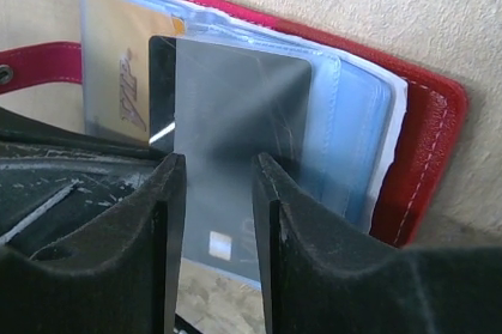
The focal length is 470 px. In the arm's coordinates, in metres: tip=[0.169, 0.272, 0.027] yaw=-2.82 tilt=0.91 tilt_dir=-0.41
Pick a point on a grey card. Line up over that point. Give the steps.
Grey card: at (234, 132)
Spot straight below the gripper: (236, 156)
Error right in the picture ≈ -0.001 m
Error up in the picture ≈ 0.009 m
Picture right, in the arm's axes = (cos(yaw), sin(yaw)) = (cos(-2.82), sin(-2.82)) = (-0.949, -0.316)
Picture up, in the arm's axes = (-sin(yaw), cos(yaw)) = (0.316, -0.949)
Move = error right × picture right + error up × picture up = -0.001 × (-0.949, -0.316) + 0.009 × (0.316, -0.949) = (0.004, -0.008) m
Goal = tip + move = (0.169, 0.272) + (0.004, -0.008) = (0.173, 0.264) m
Distance to move = √(0.004² + (-0.008)²) = 0.009 m
Lined up before the move (within 0.02 m)? 0.009 < 0.02, so yes
